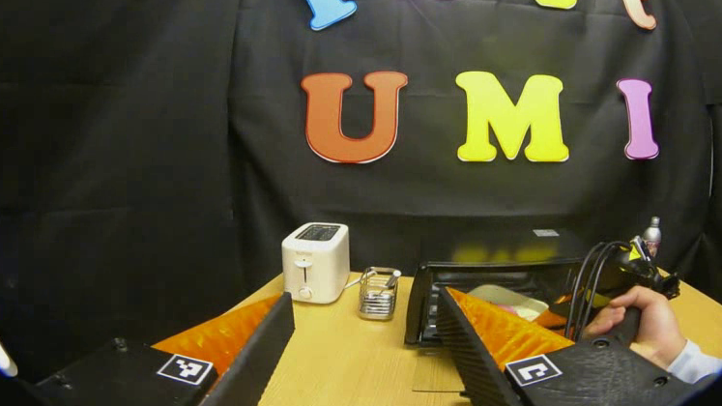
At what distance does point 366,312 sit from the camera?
1.951 ft

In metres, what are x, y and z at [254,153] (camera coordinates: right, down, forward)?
(-0.337, -0.170, 0.919)

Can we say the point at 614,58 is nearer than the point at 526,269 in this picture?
No

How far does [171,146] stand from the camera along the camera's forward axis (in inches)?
28.80

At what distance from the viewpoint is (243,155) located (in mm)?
940

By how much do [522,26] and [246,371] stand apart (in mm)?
1084

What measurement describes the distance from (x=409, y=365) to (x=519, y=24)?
1.06 m

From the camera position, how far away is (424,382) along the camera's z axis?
396 millimetres

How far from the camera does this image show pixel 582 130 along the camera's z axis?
29.40 inches

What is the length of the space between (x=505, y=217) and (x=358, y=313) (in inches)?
20.56

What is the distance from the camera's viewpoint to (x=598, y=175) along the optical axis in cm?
74.4

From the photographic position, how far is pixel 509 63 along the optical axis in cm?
76.2

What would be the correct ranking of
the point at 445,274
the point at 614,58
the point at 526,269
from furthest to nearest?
the point at 614,58 > the point at 445,274 > the point at 526,269

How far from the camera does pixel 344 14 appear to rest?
815mm

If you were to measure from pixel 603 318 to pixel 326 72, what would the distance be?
94.3 cm

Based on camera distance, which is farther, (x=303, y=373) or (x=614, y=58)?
(x=614, y=58)

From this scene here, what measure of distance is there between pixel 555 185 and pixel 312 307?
2.495 ft

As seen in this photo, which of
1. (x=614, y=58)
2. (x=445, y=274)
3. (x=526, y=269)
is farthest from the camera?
(x=614, y=58)

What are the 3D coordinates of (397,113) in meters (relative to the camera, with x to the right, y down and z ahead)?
(0.106, -0.290, 0.846)

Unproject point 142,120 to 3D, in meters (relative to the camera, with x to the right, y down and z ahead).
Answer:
(-0.581, -0.222, 0.637)

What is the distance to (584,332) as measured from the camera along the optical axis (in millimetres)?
191

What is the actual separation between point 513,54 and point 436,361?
0.93 metres
